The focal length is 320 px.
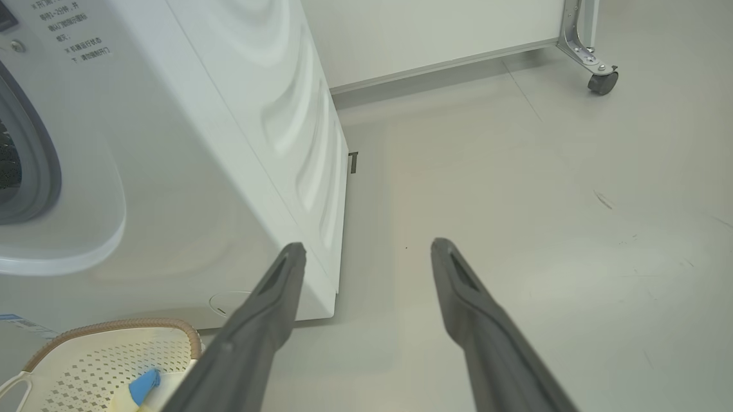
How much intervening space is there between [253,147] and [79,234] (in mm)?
250

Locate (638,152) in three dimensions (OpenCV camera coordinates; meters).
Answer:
(0.519, -0.102, 0.595)

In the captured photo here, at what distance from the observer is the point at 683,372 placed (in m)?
0.35

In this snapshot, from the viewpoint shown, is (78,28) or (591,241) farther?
(591,241)

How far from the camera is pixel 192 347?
0.36 m

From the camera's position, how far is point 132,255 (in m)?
0.36

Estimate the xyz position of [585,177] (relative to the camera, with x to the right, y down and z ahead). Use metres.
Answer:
(0.408, -0.053, 0.586)

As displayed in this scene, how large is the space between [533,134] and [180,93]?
0.69 meters

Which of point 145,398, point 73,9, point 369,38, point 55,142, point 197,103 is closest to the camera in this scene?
point 73,9

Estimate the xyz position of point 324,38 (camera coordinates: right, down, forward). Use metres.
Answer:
(-0.104, -0.415, 0.799)

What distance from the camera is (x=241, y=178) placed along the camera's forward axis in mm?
285

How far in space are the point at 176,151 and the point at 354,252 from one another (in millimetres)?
386

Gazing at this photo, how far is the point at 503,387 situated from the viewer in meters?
0.07

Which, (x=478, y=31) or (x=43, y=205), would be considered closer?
(x=43, y=205)

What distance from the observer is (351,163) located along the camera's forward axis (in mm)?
776

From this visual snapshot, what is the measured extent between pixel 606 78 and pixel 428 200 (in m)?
0.51

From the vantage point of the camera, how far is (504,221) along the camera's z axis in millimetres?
563

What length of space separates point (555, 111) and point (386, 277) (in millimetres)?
567

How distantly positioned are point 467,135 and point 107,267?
27.68 inches

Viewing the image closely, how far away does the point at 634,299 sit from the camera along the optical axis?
16.69 inches

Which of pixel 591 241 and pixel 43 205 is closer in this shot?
pixel 43 205

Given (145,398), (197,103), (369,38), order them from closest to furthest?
(197,103) → (145,398) → (369,38)

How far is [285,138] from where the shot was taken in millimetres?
390
